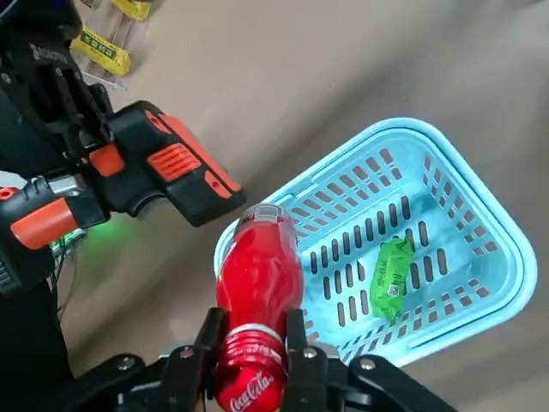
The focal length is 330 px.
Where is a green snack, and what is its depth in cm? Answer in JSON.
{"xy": [395, 257], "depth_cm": 46.4}
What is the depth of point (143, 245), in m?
0.766
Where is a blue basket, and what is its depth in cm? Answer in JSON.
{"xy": [397, 180], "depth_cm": 50.1}
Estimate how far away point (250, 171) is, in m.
0.658
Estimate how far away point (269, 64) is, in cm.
67.5
